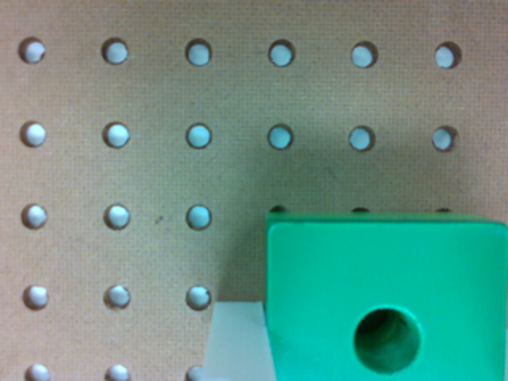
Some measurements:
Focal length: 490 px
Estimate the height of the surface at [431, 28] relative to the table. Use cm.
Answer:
0.0
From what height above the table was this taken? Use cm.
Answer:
14.6
